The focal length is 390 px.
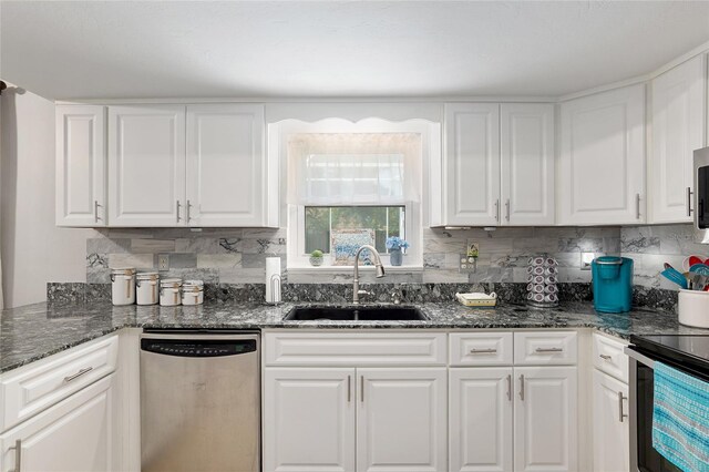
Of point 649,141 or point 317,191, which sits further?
point 317,191

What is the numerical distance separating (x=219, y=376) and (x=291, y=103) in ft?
5.21

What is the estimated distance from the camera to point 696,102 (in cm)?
176

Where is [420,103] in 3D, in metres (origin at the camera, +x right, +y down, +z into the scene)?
(0.40, -0.80, 2.35)

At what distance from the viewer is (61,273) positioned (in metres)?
2.62

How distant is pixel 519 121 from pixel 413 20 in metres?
1.12

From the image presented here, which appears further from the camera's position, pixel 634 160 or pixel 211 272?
pixel 211 272

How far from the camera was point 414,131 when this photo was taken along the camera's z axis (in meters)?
2.69

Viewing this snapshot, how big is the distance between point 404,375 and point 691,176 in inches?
63.8

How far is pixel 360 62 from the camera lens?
1877mm

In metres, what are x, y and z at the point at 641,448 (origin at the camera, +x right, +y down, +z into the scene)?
(1.16, 0.85, 1.57)

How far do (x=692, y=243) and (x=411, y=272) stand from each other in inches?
60.1

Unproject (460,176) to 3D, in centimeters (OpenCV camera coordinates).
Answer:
(64, -36, 234)

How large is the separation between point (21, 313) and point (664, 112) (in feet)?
12.0

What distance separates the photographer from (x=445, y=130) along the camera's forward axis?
2344 millimetres

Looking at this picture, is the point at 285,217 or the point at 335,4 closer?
the point at 335,4

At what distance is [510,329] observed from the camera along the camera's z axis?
6.44 feet

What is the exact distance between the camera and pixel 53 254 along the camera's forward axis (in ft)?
8.62

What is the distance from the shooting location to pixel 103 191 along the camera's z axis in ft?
7.67

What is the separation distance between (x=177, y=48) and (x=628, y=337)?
7.76ft

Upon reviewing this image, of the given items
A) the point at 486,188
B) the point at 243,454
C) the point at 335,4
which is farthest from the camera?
the point at 486,188

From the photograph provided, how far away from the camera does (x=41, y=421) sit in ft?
4.73

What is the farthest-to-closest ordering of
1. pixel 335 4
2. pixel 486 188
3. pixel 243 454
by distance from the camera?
1. pixel 486 188
2. pixel 243 454
3. pixel 335 4
